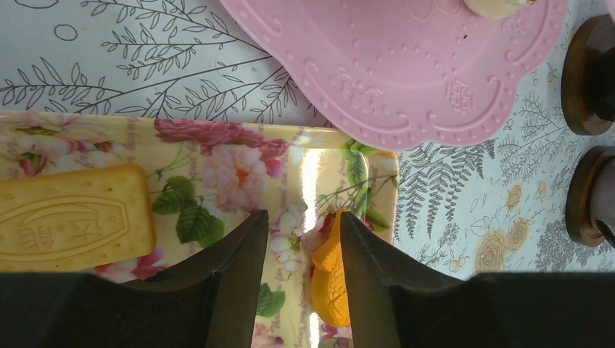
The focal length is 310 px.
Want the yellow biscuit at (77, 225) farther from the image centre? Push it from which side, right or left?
Right
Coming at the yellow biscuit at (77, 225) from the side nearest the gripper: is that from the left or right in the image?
Right
